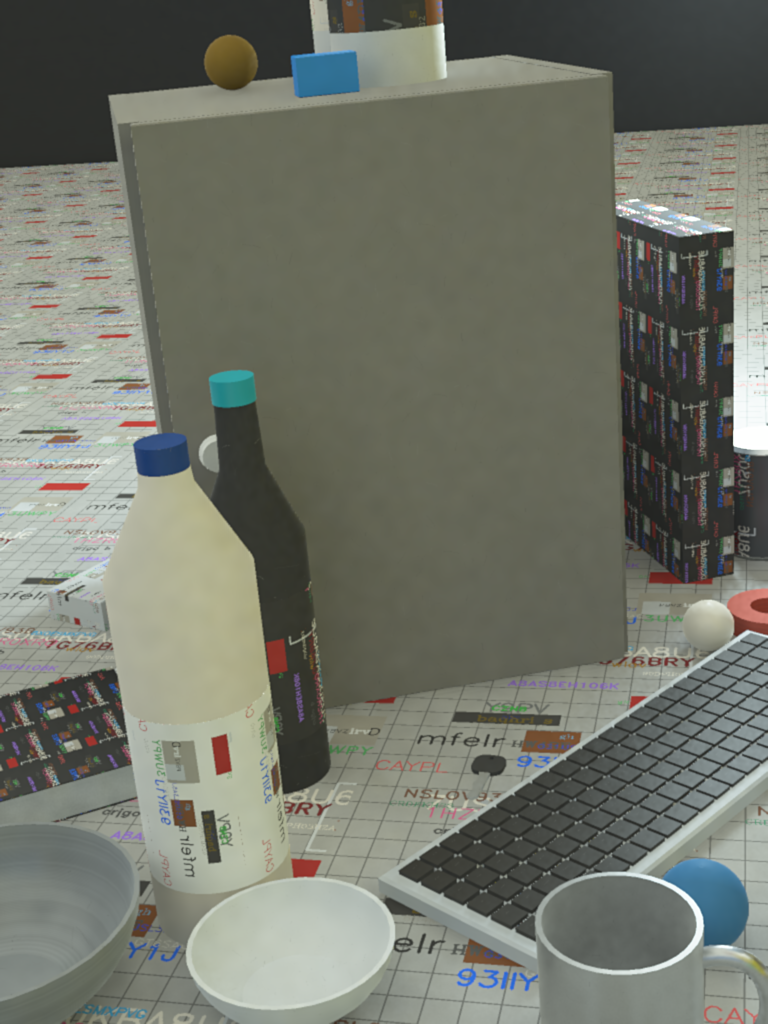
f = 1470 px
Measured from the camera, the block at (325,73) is 1074mm away.
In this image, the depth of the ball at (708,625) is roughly 1184mm.
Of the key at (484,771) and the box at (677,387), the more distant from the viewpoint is the box.
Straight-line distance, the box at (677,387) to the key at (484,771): 411mm.
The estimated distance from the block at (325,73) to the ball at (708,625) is 524mm.
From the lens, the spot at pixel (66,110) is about 4791mm away.
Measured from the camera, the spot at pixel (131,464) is 1800mm away.
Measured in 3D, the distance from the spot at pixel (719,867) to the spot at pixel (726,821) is 132mm.
